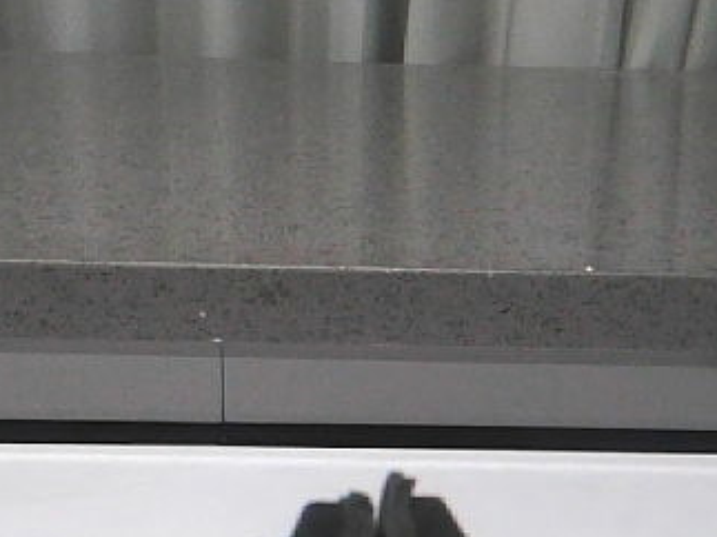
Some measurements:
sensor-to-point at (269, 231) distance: 55.6 cm
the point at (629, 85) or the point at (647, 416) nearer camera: the point at (647, 416)
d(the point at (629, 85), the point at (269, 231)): 55.1 cm
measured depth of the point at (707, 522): 48.3 cm
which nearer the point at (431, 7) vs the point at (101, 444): the point at (101, 444)
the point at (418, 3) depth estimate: 107.2 cm
